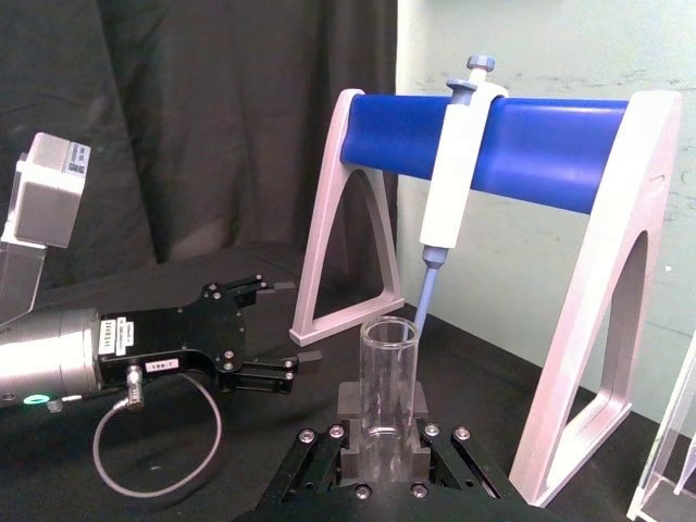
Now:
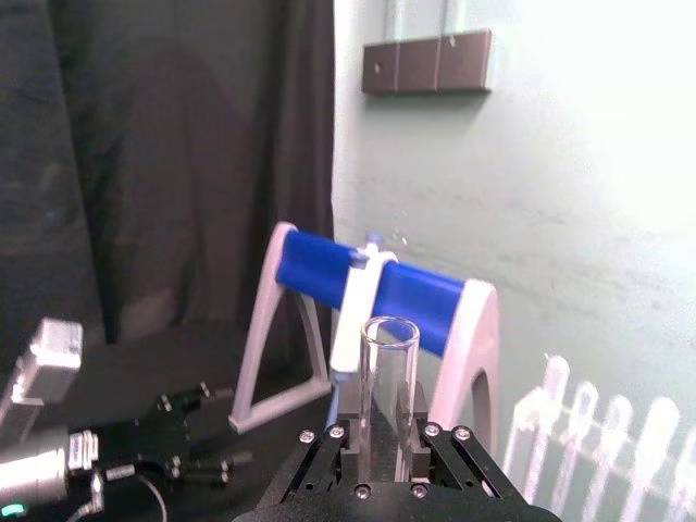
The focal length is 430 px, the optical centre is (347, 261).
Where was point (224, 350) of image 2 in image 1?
[281, 268]
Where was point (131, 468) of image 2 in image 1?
[174, 362]
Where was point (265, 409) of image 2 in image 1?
[330, 323]
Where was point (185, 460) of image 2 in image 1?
[239, 355]
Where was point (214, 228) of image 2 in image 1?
[265, 136]
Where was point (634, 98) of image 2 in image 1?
out of view
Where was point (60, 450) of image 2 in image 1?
[87, 332]
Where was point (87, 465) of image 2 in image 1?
[121, 352]
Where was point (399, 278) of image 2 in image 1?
[517, 117]
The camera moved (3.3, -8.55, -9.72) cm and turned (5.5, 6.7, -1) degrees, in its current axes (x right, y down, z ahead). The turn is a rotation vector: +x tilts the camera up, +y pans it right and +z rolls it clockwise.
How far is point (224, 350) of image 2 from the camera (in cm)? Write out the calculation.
In image 1: (281, 268)
Lens distortion: small
With the camera's turn undone = (281, 268) rotated by (-5.5, -6.7, 1) degrees = (227, 309)
Disparity in y = 309 - 350 = -41 px
Pixels from centre = 309 - 261 = 48 px
Depth = (focal length × move down - pixels from centre × move ahead) / disparity = (430 × (-8.55) - 48 × (-9.72)) / (-41) = (-3676.5 - (-466.56)) / (-41) = -3209.94 / (-41) = 78.3 cm
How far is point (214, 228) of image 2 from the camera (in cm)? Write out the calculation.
In image 1: (265, 136)
Lens distortion: small
With the camera's turn undone = (265, 136) rotated by (-5.5, -6.7, 1) degrees = (216, 175)
Disparity in y = 175 - 228 = -53 px
Pixels from centre = 175 - 261 = -86 px
Depth = (focal length × move down - pixels from centre × move ahead) / disparity = (430 × (-8.55) - (-86) × (-9.72)) / (-53) = (-3676.5 - 835.92) / (-53) = -4512.42 / (-53) = 85.1 cm
